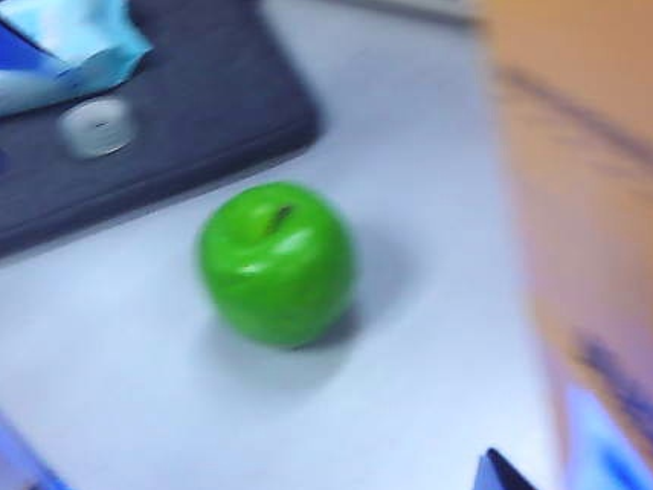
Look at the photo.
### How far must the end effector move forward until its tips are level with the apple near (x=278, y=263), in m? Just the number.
0.196

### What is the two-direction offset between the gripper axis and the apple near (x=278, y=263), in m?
right by 0.006 / down by 0.115

